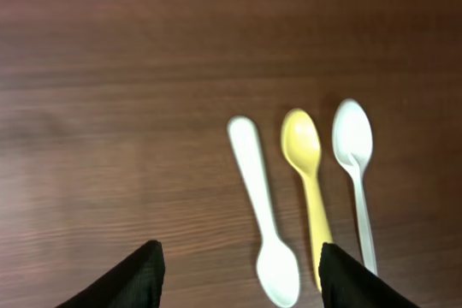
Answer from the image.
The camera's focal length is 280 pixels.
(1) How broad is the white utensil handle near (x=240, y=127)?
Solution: Probably around 0.019 metres.
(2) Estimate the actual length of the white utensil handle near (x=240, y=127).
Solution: Maybe 0.107 metres.
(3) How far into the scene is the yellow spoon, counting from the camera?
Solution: I'd estimate 0.237 metres.
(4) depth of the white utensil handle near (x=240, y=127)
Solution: Close to 0.238 metres.
